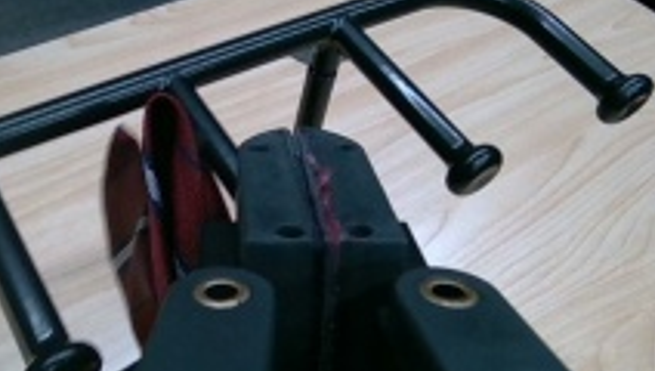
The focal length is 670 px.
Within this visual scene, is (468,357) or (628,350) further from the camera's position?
(628,350)

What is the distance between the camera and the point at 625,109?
0.162 metres

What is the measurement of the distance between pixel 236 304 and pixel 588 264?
33.2cm

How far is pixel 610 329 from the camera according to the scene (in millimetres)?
346

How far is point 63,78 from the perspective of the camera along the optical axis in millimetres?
391

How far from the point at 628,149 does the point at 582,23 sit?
0.124m

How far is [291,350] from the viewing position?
8.5 cm

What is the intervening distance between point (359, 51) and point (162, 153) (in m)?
0.056

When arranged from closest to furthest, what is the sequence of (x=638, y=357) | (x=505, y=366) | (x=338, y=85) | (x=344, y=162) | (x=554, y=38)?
1. (x=505, y=366)
2. (x=344, y=162)
3. (x=554, y=38)
4. (x=638, y=357)
5. (x=338, y=85)

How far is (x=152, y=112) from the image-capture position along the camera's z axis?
4.75 inches

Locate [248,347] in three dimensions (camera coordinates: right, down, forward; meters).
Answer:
(-0.008, 0.015, 0.064)

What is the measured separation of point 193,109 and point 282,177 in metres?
0.030

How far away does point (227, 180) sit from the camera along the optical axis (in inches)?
4.21

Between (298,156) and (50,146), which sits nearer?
(298,156)

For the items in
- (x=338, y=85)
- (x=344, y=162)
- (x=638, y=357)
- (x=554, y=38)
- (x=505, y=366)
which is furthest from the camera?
(x=338, y=85)

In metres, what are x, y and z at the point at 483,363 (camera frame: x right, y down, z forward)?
(0.014, 0.016, 0.065)

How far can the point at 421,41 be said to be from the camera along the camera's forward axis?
0.467 metres

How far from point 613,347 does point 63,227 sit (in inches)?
10.68

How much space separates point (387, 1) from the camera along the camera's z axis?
0.544ft

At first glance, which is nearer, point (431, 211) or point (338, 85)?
point (431, 211)

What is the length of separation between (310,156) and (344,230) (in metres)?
0.028

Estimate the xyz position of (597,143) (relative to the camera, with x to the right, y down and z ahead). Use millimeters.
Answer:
(160, -26, 430)

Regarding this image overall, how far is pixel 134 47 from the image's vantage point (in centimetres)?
42.0
